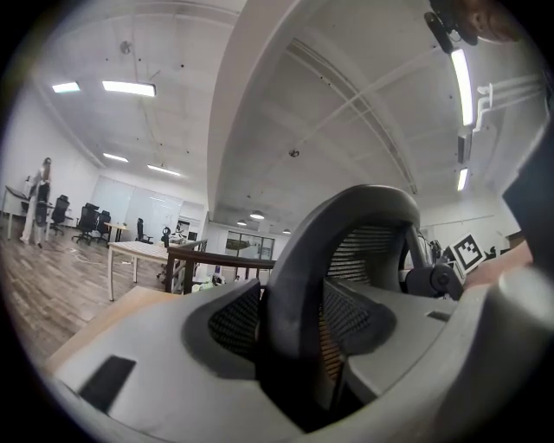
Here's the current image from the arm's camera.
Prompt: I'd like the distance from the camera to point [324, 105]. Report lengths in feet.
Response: Its depth is about 5.6 feet.

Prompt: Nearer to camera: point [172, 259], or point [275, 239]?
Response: Going with point [172, 259].

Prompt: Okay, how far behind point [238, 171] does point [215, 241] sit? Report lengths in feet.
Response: The gap is 4.2 feet.

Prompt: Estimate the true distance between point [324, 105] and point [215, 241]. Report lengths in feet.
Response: The distance is about 18.8 feet.

